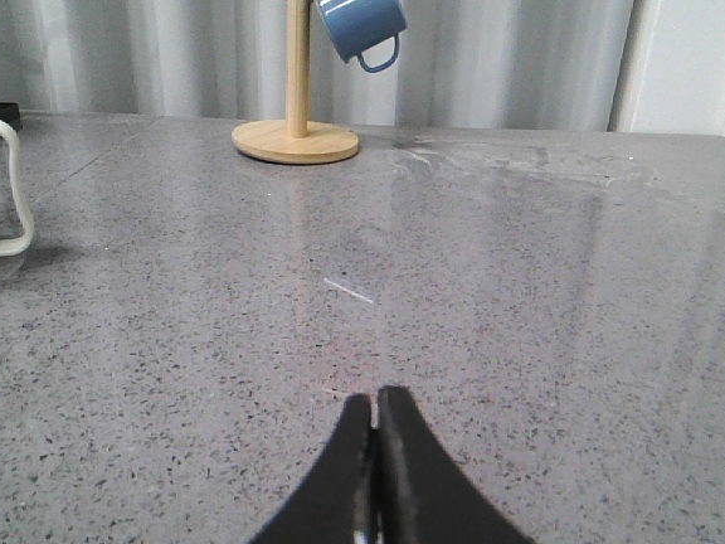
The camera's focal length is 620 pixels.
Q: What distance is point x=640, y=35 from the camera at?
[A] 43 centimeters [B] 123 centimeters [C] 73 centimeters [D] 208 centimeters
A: [C] 73 centimeters
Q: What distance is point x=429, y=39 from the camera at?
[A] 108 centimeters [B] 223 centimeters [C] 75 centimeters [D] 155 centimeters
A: [C] 75 centimeters
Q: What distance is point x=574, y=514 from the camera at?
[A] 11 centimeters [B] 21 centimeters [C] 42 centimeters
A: [B] 21 centimeters
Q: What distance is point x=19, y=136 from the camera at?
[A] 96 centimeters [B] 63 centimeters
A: [B] 63 centimeters
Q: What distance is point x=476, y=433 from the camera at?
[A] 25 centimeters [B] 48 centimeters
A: [A] 25 centimeters
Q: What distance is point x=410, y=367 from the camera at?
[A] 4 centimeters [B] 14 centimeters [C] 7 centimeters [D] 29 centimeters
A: [D] 29 centimeters
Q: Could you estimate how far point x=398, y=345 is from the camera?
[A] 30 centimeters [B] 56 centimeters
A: [A] 30 centimeters
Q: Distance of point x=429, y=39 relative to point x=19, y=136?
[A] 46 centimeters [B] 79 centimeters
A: [A] 46 centimeters
